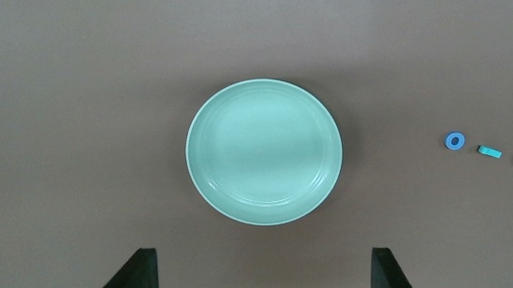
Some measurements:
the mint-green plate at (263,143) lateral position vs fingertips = 1 inch left
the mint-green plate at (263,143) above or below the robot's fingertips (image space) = above
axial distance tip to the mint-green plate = 13 inches
